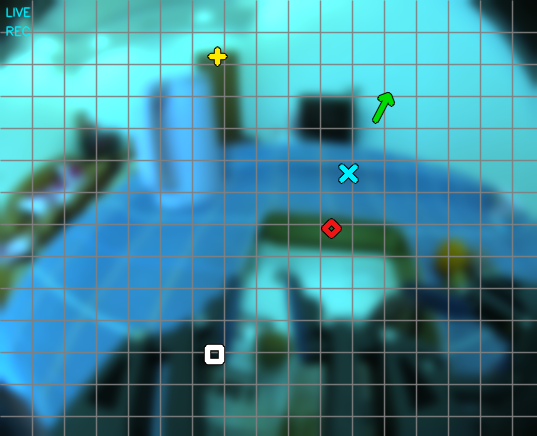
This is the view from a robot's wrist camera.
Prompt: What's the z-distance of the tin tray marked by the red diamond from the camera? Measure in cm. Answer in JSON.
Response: {"result_cm": 20.6}

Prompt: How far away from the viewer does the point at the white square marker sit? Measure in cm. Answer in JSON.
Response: {"result_cm": 6.3}

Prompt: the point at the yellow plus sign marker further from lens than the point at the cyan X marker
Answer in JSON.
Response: {"result": true}

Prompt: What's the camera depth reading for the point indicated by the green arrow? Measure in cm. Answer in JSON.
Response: {"result_cm": 101.8}

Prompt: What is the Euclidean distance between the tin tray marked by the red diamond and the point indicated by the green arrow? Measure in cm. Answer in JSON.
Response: {"result_cm": 149.6}

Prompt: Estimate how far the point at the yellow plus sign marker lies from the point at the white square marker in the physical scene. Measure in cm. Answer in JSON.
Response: {"result_cm": 454.5}

